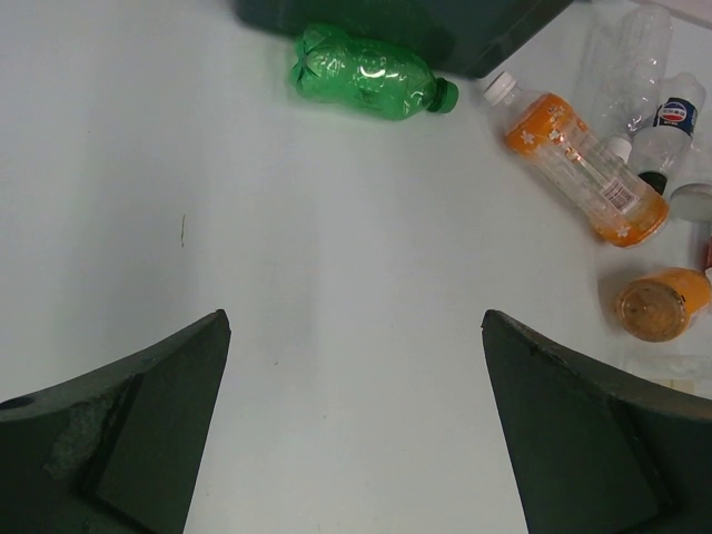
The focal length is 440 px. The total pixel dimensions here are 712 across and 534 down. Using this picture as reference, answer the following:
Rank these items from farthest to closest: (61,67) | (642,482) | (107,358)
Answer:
(61,67)
(107,358)
(642,482)

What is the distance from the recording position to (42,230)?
29.6cm

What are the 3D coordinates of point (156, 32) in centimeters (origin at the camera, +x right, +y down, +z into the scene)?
(-16.6, -19.4, 35.1)

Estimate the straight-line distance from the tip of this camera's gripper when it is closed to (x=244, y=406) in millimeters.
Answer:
204

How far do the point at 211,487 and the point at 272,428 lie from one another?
55 mm

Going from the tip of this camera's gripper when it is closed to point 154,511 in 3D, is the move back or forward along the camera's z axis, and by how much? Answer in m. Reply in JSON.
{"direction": "back", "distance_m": 0.053}

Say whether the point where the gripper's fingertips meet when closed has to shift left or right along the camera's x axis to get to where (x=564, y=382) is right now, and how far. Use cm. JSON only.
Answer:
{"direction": "right", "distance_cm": 4.5}

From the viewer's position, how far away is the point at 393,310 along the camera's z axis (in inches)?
14.63

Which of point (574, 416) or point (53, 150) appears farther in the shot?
point (53, 150)

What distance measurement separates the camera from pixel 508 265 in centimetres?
42.3

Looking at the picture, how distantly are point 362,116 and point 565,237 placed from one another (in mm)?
246

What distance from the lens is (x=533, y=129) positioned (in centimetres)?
40.9

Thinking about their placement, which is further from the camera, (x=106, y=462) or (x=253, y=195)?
(x=253, y=195)

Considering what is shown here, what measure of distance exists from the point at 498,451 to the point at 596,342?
160 millimetres

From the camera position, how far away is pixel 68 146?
1.023 ft

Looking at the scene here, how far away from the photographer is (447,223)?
1.340ft

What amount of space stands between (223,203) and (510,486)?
34.1 cm

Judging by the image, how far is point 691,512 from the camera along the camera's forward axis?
0.060 m

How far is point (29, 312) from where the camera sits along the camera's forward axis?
28.4 cm

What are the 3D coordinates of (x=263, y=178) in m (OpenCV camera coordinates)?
(-0.079, -0.075, 0.357)

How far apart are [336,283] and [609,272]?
0.308m

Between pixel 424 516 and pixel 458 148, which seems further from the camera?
pixel 458 148

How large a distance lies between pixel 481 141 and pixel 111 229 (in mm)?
345

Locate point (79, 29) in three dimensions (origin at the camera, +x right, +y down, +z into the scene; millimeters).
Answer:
(-216, -185, 331)

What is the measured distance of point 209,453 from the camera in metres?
0.303

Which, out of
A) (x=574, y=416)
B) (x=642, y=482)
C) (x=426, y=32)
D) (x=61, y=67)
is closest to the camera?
(x=642, y=482)

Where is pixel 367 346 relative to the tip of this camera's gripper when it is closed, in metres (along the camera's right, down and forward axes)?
(0.008, 0.045, 0.208)
